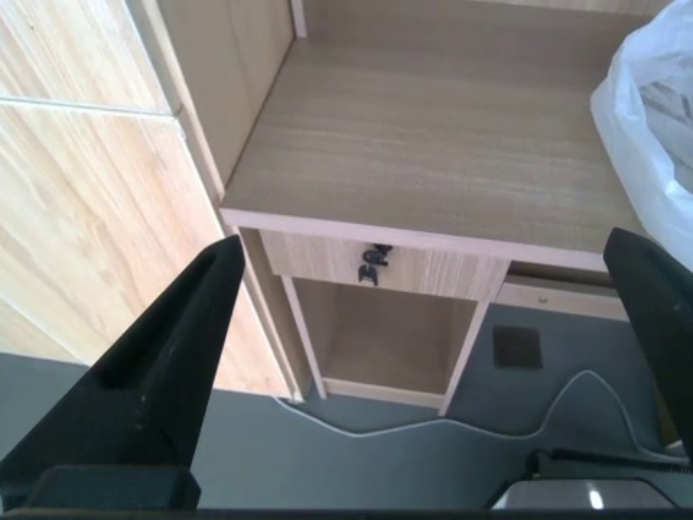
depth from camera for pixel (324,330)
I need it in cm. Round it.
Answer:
Somewhere near 92 cm.
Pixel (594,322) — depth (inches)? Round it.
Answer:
It's roughly 45 in from the lens.
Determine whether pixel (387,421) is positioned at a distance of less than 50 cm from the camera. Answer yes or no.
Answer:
No.
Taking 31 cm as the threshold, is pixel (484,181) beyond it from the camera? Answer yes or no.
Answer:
Yes.
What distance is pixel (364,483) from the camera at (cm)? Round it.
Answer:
The depth is 98 cm.
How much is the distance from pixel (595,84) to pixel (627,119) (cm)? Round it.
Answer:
Around 20 cm, point to point.
